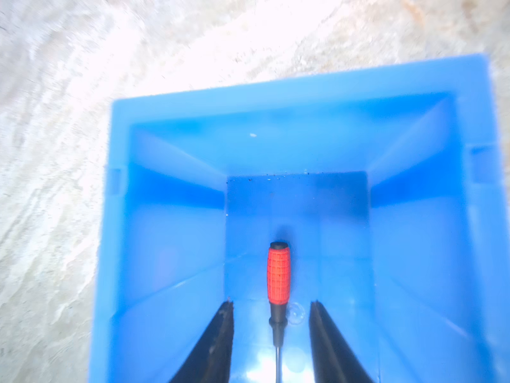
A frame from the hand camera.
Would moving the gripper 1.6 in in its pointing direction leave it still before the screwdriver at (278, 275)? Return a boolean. true
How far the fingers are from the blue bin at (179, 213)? About 3.1 in straight-line.
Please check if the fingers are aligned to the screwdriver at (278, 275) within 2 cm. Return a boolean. false
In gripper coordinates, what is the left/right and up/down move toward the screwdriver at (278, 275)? Go 0.2 in to the right and 1.5 in down.
